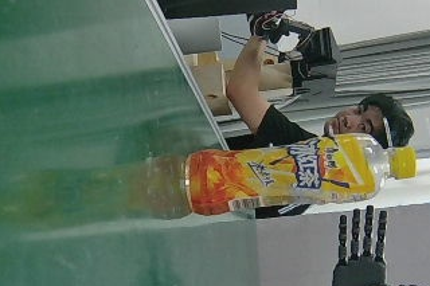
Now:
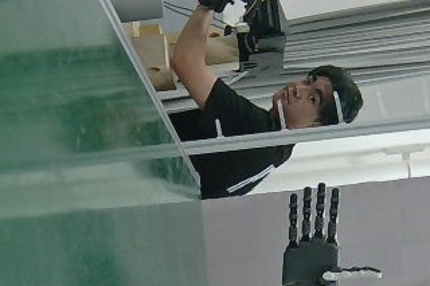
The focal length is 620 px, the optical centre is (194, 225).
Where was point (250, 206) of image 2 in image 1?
[302, 226]
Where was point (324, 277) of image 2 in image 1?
out of view
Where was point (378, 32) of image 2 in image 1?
out of view
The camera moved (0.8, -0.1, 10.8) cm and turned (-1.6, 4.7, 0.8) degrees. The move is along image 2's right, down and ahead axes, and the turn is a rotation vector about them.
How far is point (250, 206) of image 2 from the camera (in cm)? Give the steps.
In image 1: (302, 226)
Lens distortion: small
Corrected for the turn = (302, 226) rotated by (1.6, -4.7, -0.8) degrees = (250, 208)
Parallax in y = 208 - 206 = 2 px, too small to triangulate
Depth by eye ≈ 162.9 cm
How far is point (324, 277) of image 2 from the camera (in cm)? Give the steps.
In image 1: out of view, so can't triangulate
Depth by eye ≈ 116.6 cm
